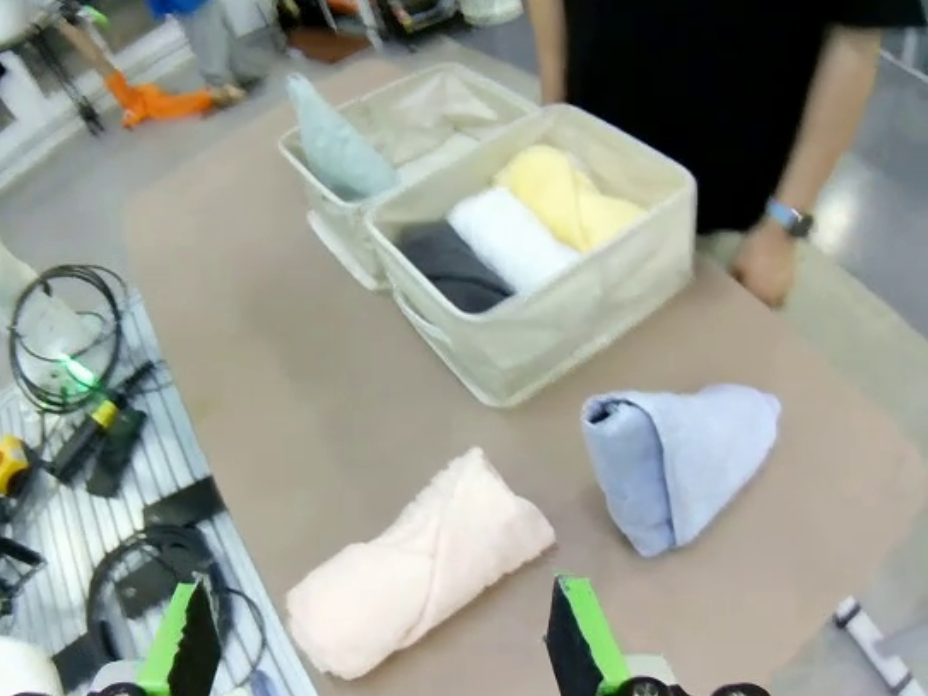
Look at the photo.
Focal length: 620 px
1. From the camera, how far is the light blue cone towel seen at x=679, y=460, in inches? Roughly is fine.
It's about 16 inches away.
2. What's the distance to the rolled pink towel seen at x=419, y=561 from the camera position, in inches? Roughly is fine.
About 18 inches.
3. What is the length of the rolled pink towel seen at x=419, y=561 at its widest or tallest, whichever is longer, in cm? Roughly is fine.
That's around 21 centimetres.
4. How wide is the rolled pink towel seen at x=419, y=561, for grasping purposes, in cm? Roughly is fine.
9 centimetres or so.
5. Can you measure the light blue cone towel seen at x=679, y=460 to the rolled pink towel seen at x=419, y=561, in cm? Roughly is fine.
Estimated: 21 centimetres.
